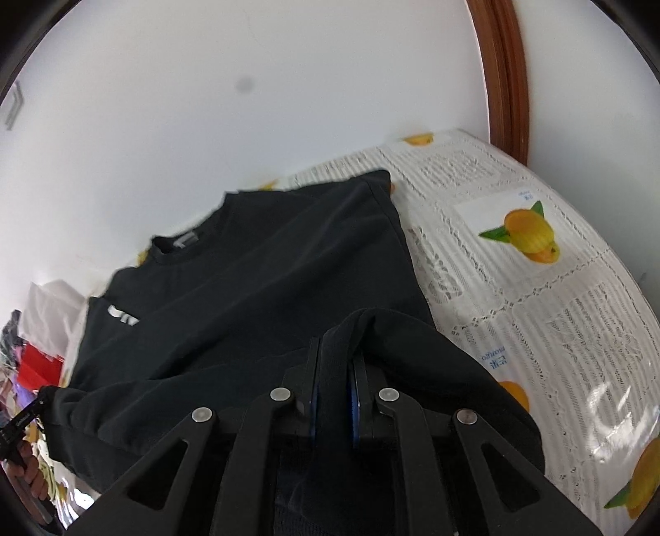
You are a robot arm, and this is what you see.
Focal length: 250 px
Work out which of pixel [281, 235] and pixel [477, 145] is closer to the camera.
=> pixel [281, 235]
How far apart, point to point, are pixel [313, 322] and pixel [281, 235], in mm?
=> 94
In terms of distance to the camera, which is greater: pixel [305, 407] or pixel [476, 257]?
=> pixel [476, 257]
